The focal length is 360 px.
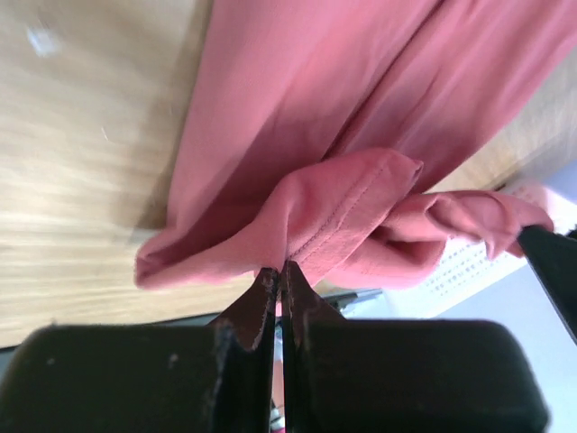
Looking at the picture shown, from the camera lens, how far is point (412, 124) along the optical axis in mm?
213

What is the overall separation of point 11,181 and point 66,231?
41 mm

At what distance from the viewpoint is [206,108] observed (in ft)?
0.452

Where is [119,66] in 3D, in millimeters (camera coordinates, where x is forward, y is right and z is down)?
(115, -56, -50)

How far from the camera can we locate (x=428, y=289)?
21.52 inches

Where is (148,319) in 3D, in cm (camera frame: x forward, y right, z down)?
(30.9, -12.4, 8.9)

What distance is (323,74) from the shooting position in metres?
0.155

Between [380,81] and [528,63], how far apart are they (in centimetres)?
10.3

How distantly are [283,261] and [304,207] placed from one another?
1.24 inches

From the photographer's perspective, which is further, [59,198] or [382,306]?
[382,306]

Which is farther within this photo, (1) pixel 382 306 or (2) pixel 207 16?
(1) pixel 382 306

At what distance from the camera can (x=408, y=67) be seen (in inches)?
6.75

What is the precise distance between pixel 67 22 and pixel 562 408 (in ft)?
2.824

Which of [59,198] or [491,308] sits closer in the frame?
[59,198]

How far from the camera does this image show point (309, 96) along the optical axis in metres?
0.163

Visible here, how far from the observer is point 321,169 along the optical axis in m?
0.169

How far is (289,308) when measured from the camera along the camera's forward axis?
0.090m
